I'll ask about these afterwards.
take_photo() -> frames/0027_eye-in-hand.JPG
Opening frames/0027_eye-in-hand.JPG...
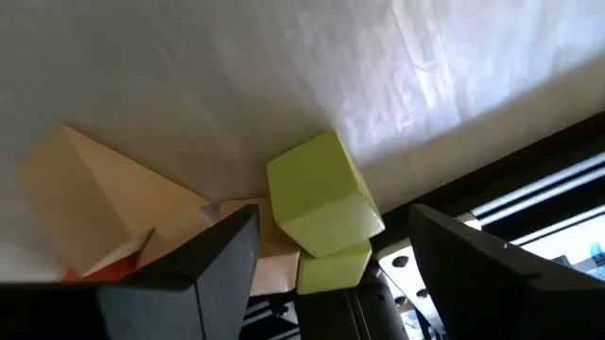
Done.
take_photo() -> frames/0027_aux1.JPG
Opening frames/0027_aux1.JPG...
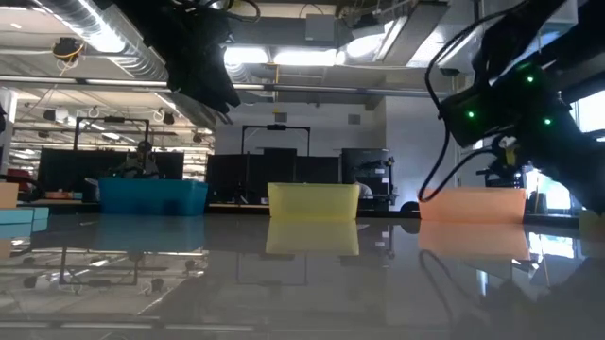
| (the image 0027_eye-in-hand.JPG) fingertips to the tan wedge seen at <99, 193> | Left: 8 centimetres / up: 1 centimetre / back: 1 centimetre. |
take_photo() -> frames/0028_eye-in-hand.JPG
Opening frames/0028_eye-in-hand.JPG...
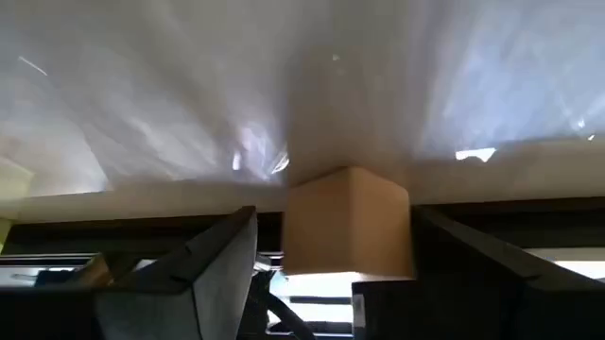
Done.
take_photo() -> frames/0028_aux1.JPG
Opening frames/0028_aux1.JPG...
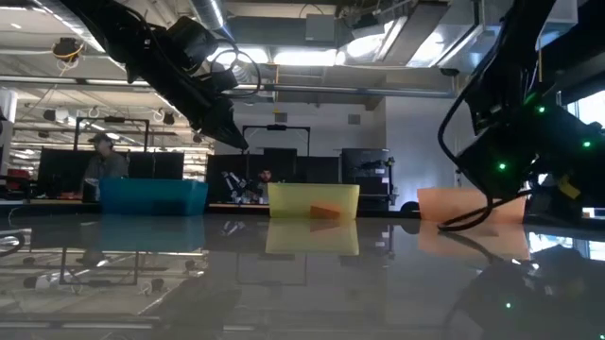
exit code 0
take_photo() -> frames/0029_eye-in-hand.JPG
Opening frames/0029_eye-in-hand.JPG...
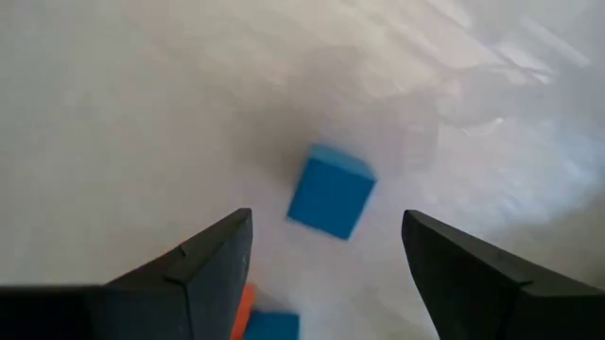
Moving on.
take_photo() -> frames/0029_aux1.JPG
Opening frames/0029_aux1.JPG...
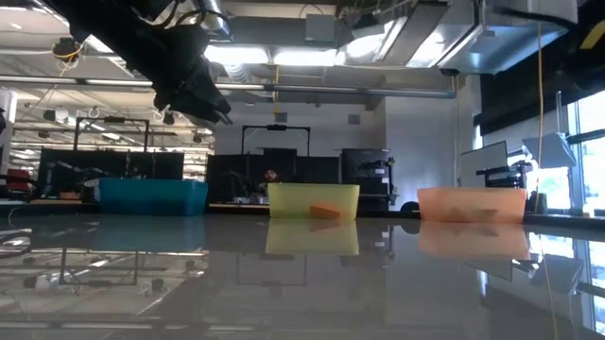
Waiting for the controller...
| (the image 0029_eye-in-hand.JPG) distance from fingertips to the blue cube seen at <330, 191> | 4 centimetres. |
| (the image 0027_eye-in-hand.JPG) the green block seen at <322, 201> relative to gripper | Left: 0 centimetres / up: 1 centimetre / back: 1 centimetre. |
